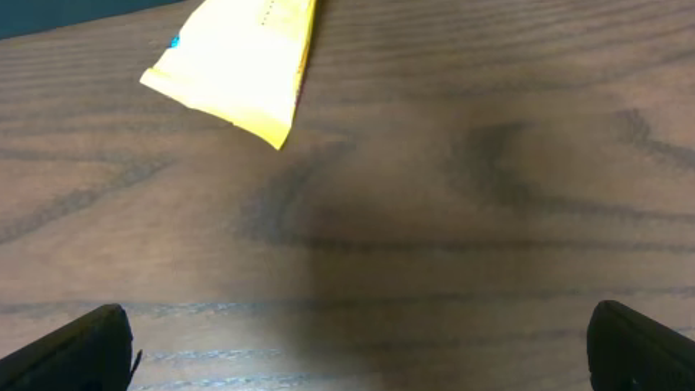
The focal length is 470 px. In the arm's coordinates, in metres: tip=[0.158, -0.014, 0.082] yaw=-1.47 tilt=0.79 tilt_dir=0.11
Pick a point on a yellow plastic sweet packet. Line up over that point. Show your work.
Yellow plastic sweet packet: at (229, 69)
Where the gripper would land: (353, 341)
Offset right in the picture ≈ -0.055 m
Offset up in the picture ≈ 0.110 m
Picture right, in the arm's axes = (cos(yaw), sin(yaw)) = (cos(-1.47), sin(-1.47)) = (0.101, -0.995)
Picture up, in the arm's axes = (-sin(yaw), cos(yaw)) = (0.995, 0.101)
Move = offset right · picture right + offset up · picture up = -0.055 · (0.101, -0.995) + 0.110 · (0.995, 0.101) = (0.104, 0.066) m
Target = tip + move = (0.158, -0.014) + (0.104, 0.066) = (0.262, 0.052) m
Length of the move = √(0.104² + 0.066²) = 0.123 m
Lined up already (within 0.02 m)? 0.123 ≥ 0.02, so no
